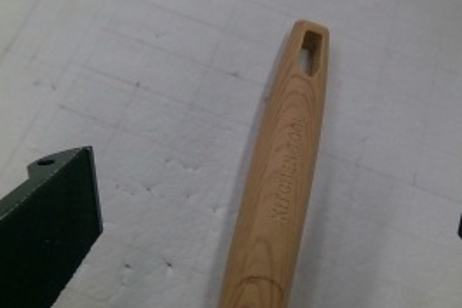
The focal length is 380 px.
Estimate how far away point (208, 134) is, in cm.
15.0
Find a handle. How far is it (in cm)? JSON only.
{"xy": [283, 187], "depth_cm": 12.7}
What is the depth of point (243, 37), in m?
0.17
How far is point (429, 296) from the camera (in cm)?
13.8
